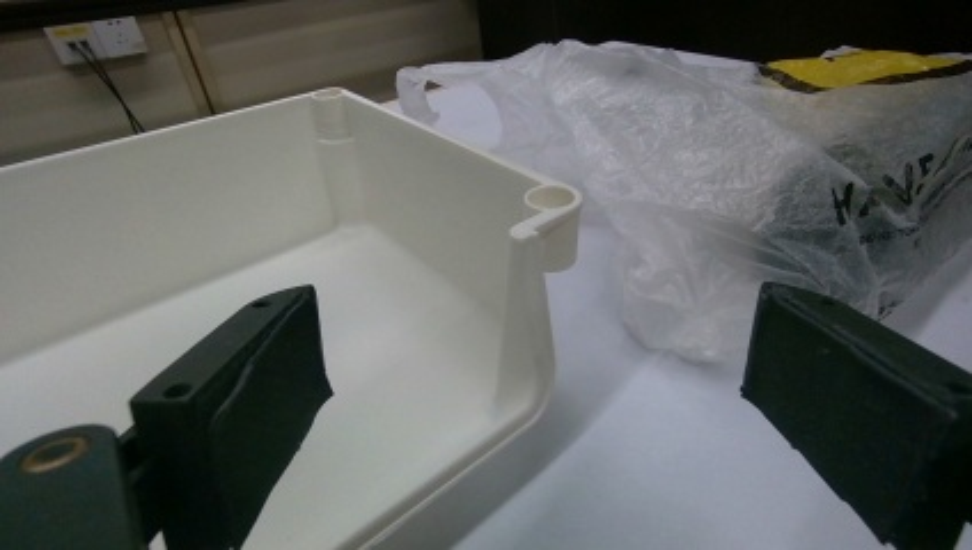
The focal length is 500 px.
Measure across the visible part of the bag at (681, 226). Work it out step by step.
True span ≈ 13.6 cm
Endpoints: (677, 351), (687, 62)
Span in pixels = √((687 − 677)² + (351 − 62)²) = 289 px
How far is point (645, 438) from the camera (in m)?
0.185
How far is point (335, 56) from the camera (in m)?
1.554
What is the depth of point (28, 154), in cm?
115.2
